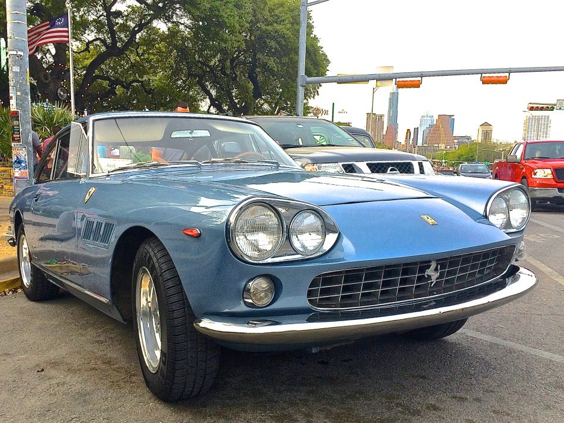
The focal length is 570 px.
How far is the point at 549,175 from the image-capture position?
12451 mm

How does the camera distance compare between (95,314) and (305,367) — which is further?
(95,314)

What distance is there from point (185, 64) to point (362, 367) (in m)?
29.1

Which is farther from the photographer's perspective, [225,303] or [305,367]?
[305,367]

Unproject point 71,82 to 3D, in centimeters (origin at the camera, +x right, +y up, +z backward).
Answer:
(-734, 449, -1991)

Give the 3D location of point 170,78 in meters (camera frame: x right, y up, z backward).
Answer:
(-5.96, 7.09, -30.52)

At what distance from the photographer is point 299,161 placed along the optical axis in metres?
6.85

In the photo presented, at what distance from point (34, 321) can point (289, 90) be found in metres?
30.0

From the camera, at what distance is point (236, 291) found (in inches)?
86.7

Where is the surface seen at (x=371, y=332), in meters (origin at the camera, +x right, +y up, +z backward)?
(0.35, -0.47, -2.26)

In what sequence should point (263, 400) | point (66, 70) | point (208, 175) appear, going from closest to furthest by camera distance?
point (263, 400), point (208, 175), point (66, 70)

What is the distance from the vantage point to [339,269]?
2.28 metres

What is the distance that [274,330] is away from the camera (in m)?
2.15

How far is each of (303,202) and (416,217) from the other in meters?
0.61

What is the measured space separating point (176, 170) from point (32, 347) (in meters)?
1.35

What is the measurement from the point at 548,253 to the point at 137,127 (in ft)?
17.6

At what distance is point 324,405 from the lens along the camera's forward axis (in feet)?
8.45

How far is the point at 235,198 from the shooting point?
91.0 inches

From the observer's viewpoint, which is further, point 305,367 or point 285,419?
point 305,367

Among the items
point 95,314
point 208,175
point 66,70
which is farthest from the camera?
point 66,70

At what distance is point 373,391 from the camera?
8.98ft

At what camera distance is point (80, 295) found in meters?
3.37

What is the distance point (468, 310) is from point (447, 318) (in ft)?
0.43
